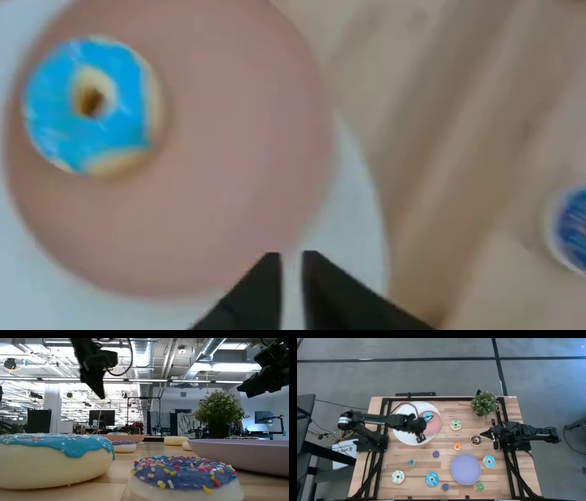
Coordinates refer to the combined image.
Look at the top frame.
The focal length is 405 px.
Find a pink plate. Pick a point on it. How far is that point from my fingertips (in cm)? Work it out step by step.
Where the fingertips would meet: pixel (294, 273), depth: about 11.0 cm
Pink plate: pixel (217, 172), depth: about 23.9 cm
Forward = object depth - fingertip depth = 23.9 - 11.0 = 12.9 cm
Right of the fingertips: about -3.4 cm
Down from the fingertips: about -3.7 cm
Distance = sqrt(forward^2 + right^2 + down^2) = sqrt(12.9^2 + (-3.4)^2 + (-3.7)^2) = 13.8 cm
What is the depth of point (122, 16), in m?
0.245
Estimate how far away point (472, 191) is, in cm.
23.0
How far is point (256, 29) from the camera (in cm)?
23.3
